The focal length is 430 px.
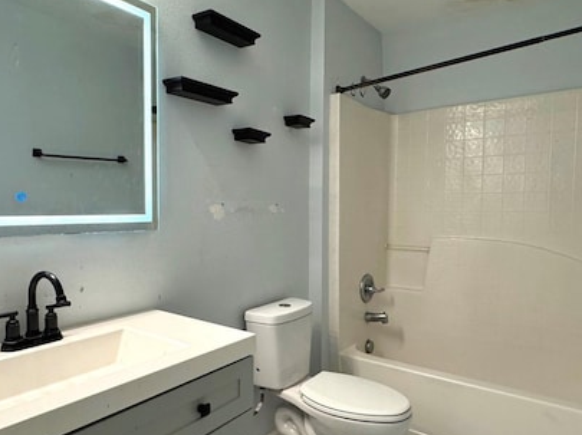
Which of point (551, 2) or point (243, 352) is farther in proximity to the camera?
point (551, 2)

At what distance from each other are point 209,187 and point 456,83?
1.92 metres

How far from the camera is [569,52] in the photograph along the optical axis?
253cm

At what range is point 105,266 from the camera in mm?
1346

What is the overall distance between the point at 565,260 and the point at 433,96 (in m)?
1.27

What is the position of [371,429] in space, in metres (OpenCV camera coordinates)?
(0.29, 0.79, 1.57)

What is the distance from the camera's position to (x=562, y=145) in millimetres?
2482

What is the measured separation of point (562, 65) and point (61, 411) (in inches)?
114

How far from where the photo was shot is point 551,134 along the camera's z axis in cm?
251

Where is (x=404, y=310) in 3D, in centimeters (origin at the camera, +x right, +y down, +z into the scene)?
(73, 61, 282)

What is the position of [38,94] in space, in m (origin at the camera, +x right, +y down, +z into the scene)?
(-0.74, -0.36, 1.21)

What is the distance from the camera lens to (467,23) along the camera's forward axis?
9.16ft

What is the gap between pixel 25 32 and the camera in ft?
3.88

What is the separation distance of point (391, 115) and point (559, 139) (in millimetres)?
977

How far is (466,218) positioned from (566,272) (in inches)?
23.2

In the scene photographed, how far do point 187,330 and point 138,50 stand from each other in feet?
3.15

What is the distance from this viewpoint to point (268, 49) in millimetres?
2020

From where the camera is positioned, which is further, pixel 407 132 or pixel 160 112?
pixel 407 132

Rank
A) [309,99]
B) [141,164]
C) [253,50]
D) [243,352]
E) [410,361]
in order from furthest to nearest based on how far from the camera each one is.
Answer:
[410,361], [309,99], [253,50], [141,164], [243,352]

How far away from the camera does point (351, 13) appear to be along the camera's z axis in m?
2.62

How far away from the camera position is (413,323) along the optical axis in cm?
279

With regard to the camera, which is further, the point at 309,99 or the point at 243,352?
the point at 309,99

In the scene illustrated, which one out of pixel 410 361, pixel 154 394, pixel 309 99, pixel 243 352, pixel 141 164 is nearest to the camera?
pixel 154 394
